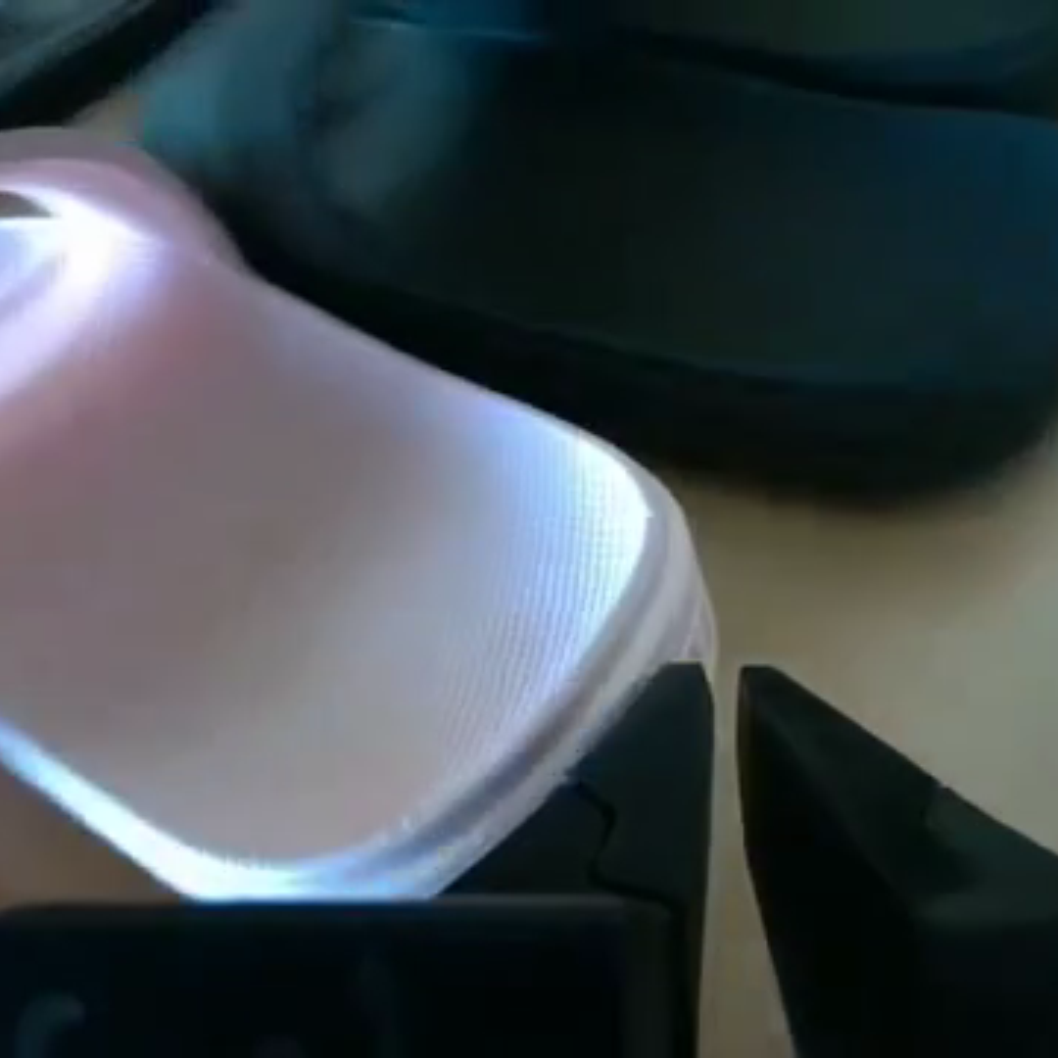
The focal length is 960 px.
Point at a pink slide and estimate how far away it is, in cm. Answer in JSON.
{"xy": [277, 589], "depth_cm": 13.6}
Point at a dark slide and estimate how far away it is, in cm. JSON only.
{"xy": [774, 274], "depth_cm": 16.3}
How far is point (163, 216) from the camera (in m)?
0.187
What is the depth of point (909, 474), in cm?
15.1
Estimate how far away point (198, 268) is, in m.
0.176
